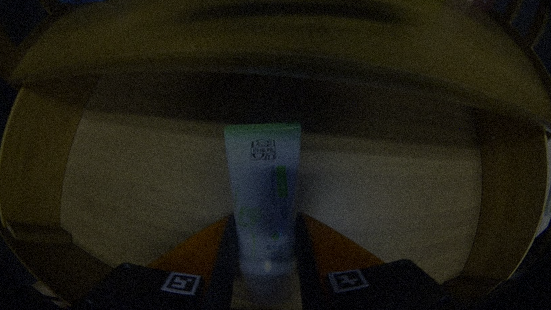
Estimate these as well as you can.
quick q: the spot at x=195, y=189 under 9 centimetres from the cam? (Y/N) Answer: N
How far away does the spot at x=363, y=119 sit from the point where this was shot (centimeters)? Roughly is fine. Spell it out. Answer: twenty-one centimetres
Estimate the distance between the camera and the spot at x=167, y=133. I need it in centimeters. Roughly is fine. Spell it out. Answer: twenty-one centimetres
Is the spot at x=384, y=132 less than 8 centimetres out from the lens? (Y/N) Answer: N
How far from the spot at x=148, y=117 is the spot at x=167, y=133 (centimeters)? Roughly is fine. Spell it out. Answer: four centimetres
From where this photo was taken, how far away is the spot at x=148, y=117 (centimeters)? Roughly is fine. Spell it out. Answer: twenty-two centimetres
